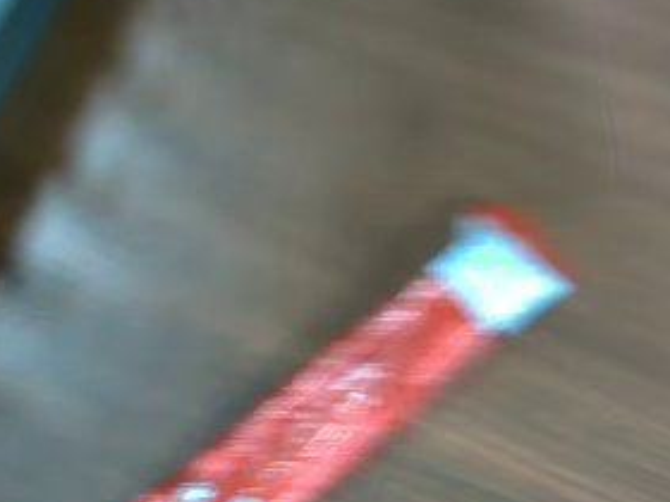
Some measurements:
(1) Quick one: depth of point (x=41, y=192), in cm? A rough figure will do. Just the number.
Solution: 24
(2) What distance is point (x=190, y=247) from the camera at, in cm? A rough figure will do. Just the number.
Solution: 24
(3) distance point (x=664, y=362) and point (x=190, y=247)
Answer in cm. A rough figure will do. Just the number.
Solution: 15
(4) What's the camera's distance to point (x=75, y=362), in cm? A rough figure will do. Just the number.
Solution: 23
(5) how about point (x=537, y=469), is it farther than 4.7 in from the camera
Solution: Yep
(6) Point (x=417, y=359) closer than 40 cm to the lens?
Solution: Yep
